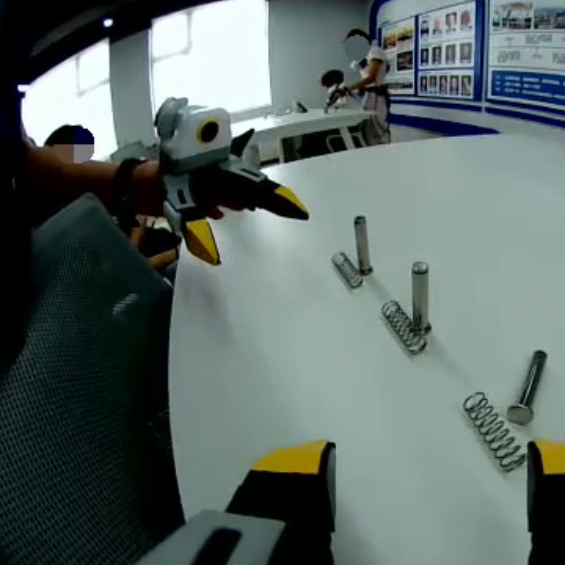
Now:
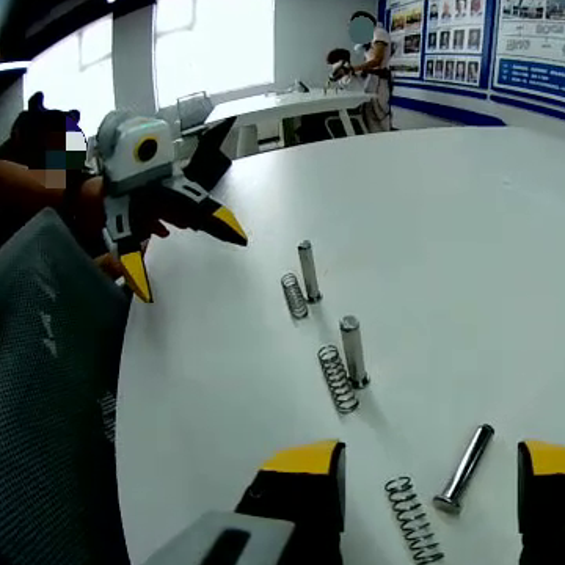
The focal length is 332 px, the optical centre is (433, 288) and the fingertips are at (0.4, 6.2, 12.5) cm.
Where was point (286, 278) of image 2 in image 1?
[336, 256]
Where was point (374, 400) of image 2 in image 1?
[438, 343]
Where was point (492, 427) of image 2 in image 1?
[545, 354]
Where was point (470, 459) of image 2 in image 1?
[534, 377]
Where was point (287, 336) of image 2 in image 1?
[344, 303]
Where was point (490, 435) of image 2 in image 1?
[544, 361]
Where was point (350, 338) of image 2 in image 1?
[419, 282]
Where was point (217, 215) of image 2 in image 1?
[278, 193]
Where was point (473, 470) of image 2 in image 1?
[535, 388]
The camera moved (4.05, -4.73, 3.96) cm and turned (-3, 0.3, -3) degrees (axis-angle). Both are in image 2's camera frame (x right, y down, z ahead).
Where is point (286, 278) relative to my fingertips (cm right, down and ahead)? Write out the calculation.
Same point in image 1: (336, 256)
Lens distortion: too large to triangulate
Depth ≈ 29.3 cm
Right of the camera ≈ -13.9 cm
Down from the camera ≈ -0.9 cm
From the fingertips = (right, down, depth) - fingertips = (-13.9, -0.9, 29.3) - (0.4, 6.2, 12.5) = (-14.3, -7.1, 16.8) cm
Would the fingertips close on that exact spot? no
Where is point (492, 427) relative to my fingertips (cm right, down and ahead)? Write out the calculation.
Same point in image 1: (545, 354)
Lens distortion: too large to triangulate
Depth ≈ 19.0 cm
Right of the camera ≈ 3.6 cm
Down from the camera ≈ 8.6 cm
From the fingertips = (right, down, depth) - fingertips = (3.6, 8.6, 19.0) - (0.4, 6.2, 12.5) = (3.2, 2.4, 6.5) cm
Would the fingertips close on that exact spot? no
